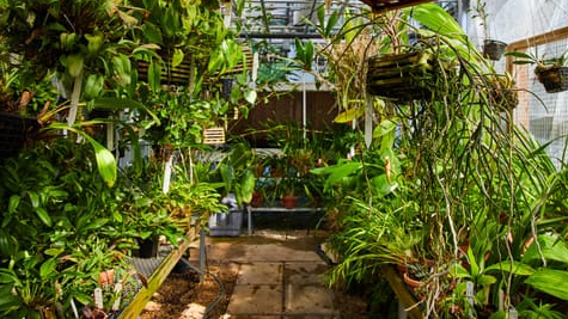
The broad green leaf at 101,154: less than 0.64 m from camera? (Y/N) N
Distance, the broad green leaf at 101,154 to the surface at 69,159? I need it in meters. Round it. 0.3 m
Depth reading at the surface at 437,74? I need it in meters. Round it. 1.5 m
Distance of the surface at 432,60 from the lens? I need it in meters. Round it. 1.5 m
What's the depth of the surface at 69,159 in this frame? I need it in meters. Round it. 1.8 m
In this picture, how far from the camera is the surface at 56,250? I need it in meters. Round it. 1.6 m
